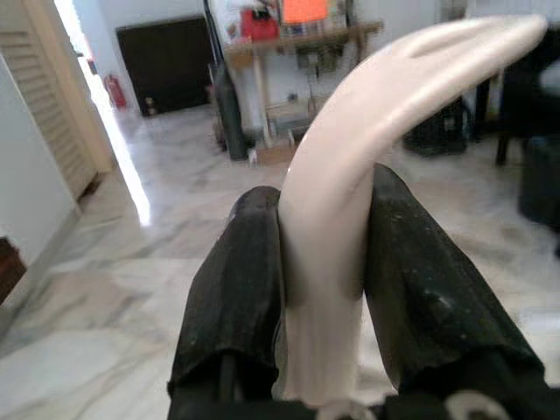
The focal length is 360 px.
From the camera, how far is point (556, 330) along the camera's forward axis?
2.921 feet

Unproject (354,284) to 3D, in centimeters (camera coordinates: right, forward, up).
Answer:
(1.7, 8.1, -1.8)

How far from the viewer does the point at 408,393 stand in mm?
94

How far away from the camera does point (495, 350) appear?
8.0 cm

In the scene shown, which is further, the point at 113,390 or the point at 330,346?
the point at 113,390

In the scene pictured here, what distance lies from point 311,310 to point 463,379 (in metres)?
0.039

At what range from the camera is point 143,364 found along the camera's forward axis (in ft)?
3.332

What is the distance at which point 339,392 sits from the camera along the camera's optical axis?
10.7cm

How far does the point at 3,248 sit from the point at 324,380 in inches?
63.21

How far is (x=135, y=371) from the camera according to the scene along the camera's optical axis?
39.38 inches

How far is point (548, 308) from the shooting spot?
987 millimetres

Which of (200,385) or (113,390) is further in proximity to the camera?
(113,390)

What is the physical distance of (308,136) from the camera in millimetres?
75

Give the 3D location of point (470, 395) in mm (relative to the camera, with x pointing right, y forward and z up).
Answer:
(42, 78, -43)

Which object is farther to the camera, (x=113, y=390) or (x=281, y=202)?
(x=113, y=390)

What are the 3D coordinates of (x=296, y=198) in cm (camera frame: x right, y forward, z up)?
(0.3, 7.2, 0.1)

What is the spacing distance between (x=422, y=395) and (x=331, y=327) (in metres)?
0.026

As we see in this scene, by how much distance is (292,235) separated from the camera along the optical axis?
0.074 meters

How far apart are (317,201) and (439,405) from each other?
55mm

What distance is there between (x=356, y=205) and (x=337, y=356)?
0.050 m
